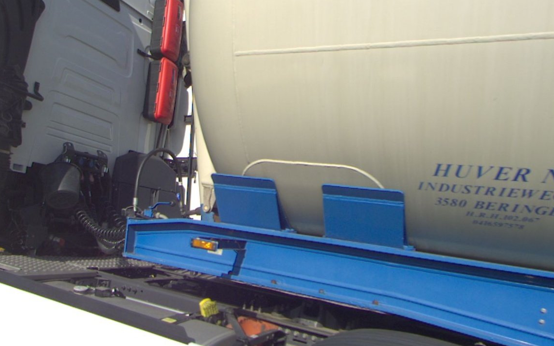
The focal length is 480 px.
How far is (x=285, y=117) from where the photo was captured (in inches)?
81.9

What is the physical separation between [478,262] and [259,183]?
1.02 m

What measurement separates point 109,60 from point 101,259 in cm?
170

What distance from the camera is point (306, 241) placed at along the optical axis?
7.70ft

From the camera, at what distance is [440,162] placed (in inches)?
75.5

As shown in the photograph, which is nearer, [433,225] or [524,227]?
[524,227]

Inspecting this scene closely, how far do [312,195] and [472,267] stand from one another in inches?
28.0

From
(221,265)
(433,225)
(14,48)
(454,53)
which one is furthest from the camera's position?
(14,48)

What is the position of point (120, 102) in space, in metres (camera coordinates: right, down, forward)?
(-1.43, -0.63, 4.30)

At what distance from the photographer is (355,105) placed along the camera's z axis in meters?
1.95

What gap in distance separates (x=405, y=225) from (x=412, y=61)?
0.67 metres

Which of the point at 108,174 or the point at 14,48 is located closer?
the point at 14,48

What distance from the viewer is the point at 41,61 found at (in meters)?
3.51

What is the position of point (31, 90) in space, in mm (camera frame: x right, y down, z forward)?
(-1753, -579, 3278)

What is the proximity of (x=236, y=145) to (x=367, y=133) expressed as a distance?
1.99ft

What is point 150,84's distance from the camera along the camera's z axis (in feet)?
15.4

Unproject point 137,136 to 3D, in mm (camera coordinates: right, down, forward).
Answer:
(-1357, -347, 4565)

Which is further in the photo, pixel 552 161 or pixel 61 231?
pixel 61 231

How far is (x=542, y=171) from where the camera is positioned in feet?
5.89

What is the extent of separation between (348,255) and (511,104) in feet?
3.03

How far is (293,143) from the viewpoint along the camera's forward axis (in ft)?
6.98

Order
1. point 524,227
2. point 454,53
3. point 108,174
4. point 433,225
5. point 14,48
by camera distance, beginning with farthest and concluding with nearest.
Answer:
point 108,174 > point 14,48 > point 433,225 > point 524,227 > point 454,53

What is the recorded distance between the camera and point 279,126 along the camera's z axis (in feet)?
6.92
